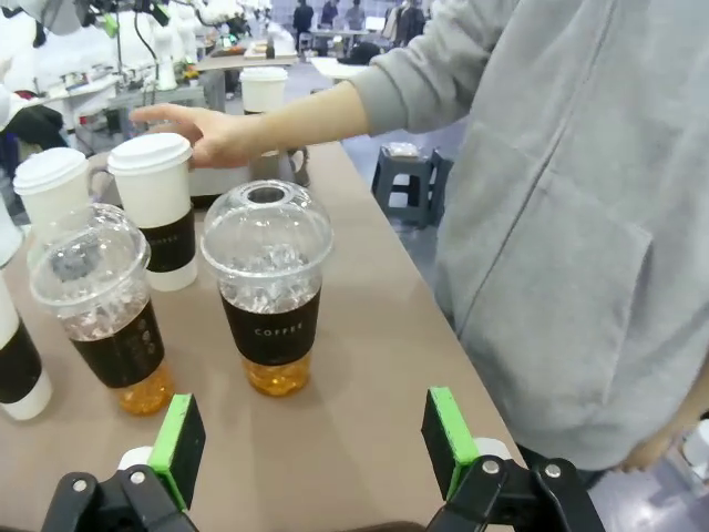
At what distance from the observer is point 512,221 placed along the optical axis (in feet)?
1.11

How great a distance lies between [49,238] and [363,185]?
1.762 ft

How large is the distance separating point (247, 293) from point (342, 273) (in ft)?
0.77

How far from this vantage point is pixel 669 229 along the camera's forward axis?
0.21m

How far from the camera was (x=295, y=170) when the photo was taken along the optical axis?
0.70m

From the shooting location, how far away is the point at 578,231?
0.28 metres

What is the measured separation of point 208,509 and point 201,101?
7.356 feet

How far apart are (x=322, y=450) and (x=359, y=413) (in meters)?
0.05

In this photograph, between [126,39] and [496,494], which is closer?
[496,494]

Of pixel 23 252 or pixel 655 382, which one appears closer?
pixel 655 382

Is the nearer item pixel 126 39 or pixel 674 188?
pixel 674 188

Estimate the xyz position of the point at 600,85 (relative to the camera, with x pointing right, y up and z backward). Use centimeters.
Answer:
(18.7, 14.5, -24.0)

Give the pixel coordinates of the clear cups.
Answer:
(101, 315)

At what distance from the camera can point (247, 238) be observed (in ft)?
0.77

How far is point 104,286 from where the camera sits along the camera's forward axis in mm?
209

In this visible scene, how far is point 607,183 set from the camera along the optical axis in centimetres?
25.3

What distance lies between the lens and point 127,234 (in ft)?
0.76

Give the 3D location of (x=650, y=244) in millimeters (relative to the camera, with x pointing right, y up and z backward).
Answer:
(211, 23, -231)
